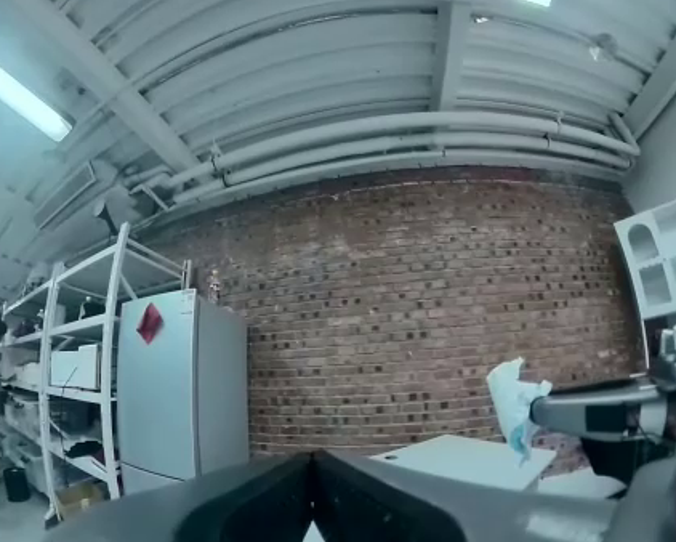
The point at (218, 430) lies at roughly 0.85 meters from the camera.
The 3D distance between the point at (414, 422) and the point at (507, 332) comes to 0.73 meters.
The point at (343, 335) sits 1.34 meters from the camera.
